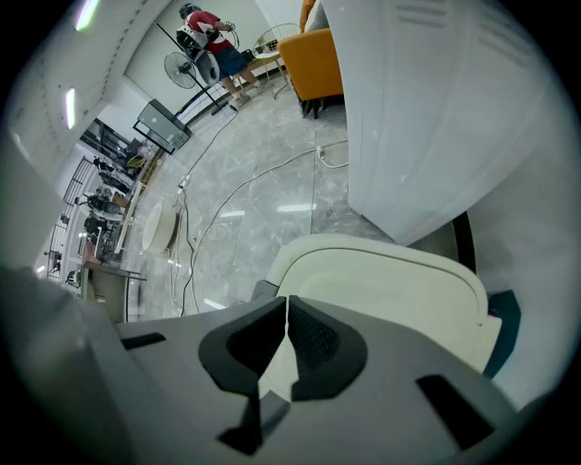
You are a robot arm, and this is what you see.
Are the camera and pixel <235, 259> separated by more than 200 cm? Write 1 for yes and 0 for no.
0
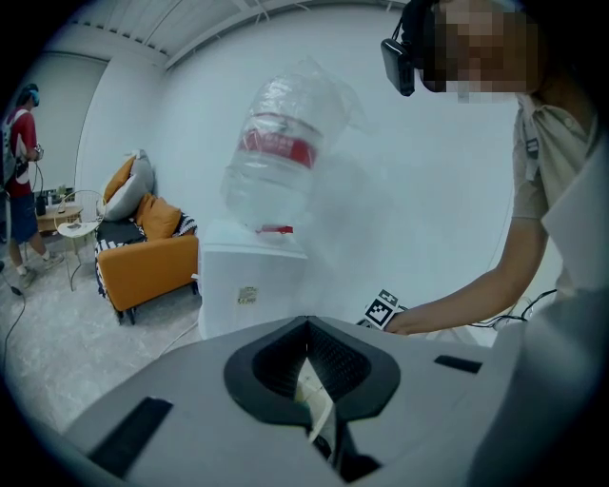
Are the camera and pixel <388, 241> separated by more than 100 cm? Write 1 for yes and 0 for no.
0
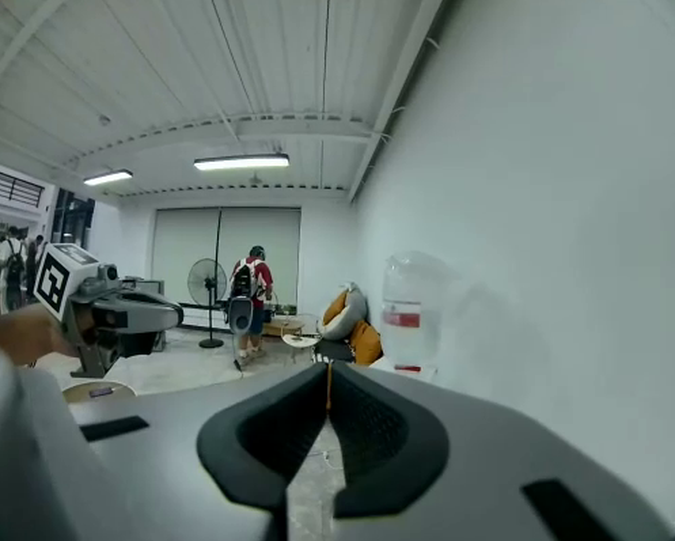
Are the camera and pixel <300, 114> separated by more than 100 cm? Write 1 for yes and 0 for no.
1
